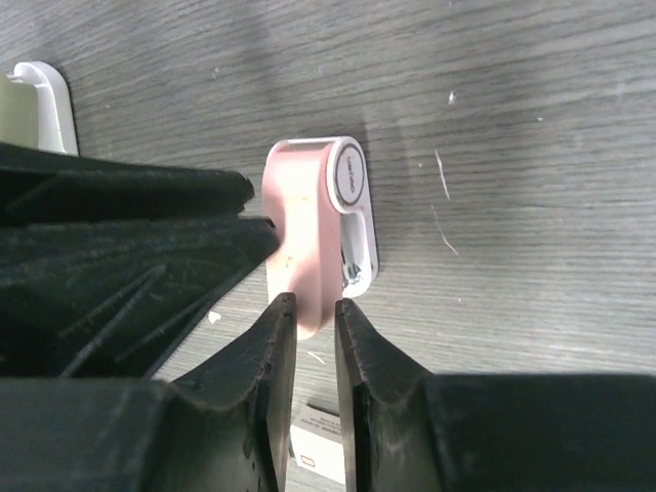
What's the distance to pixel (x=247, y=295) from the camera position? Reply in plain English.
Around 224 mm.
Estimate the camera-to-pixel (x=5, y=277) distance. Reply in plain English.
It's roughly 98 mm from the lens.
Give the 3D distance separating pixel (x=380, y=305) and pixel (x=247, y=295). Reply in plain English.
Close to 73 mm.
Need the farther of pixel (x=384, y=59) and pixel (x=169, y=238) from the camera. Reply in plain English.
My answer is pixel (x=384, y=59).
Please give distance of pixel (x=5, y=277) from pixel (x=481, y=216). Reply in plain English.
Roughly 135 mm.
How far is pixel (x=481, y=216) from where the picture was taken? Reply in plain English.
149 mm from the camera.
